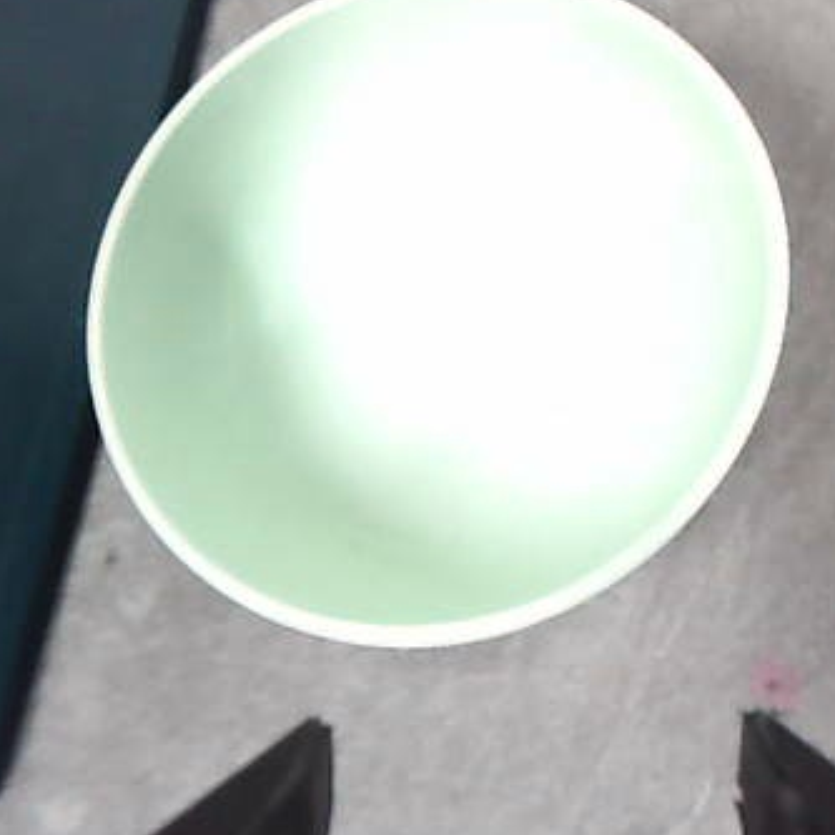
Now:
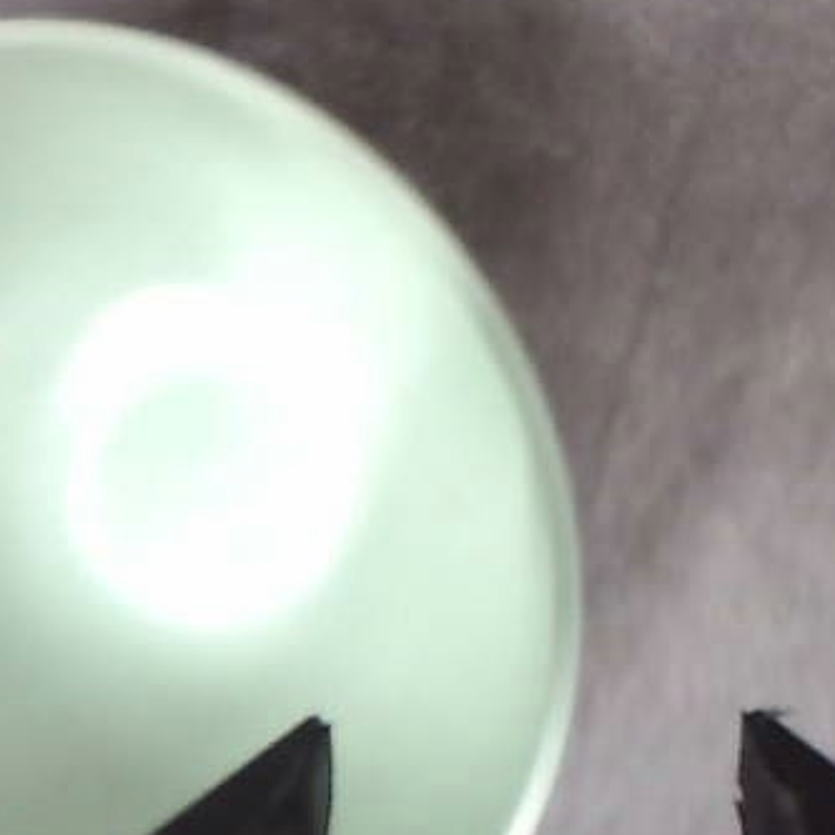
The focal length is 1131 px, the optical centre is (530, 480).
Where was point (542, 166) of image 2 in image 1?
hidden
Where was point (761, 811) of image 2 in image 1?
on the gripper
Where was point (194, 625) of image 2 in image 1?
[454, 462]
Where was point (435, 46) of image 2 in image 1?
hidden
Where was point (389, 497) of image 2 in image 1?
[612, 360]
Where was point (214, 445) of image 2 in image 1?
[485, 331]
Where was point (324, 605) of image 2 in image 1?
[556, 442]
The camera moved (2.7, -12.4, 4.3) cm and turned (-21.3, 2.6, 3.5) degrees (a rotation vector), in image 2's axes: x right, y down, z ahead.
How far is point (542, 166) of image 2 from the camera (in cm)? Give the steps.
Match in image 1: hidden, so can't triangulate
Depth by eye ~ 18.0 cm
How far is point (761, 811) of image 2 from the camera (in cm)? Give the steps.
Match in image 1: it moves with the camera, so can't triangulate
Depth by eye ~ 11.1 cm
